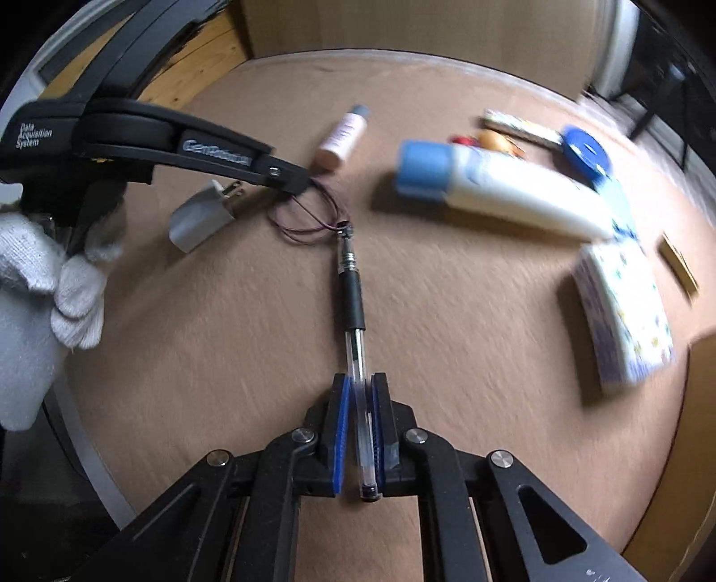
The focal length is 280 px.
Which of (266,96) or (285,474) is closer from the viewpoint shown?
(285,474)

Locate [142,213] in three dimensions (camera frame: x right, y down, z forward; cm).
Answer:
(-23.6, -10.7, 21.9)

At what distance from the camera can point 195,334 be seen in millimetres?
156

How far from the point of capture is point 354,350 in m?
0.13

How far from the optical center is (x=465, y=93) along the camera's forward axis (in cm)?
19.1

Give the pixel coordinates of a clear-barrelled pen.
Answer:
[358,358]

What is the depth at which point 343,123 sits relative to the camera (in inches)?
6.70

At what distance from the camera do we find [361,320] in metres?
0.13

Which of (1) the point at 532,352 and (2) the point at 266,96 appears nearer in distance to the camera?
(1) the point at 532,352

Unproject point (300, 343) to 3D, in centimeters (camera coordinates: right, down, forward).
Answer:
(-3.1, 1.7, 14.1)

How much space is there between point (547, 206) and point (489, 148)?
0.06 meters

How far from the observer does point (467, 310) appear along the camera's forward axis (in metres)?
0.13

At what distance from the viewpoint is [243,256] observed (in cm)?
16.7

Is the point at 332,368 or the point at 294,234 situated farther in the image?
the point at 294,234

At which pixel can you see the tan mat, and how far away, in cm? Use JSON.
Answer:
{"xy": [448, 314], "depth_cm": 13.3}

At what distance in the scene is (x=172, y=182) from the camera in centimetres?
22.3

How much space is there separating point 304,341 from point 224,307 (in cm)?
6.0

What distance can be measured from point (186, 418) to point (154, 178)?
289 mm

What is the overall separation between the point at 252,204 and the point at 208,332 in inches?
3.80
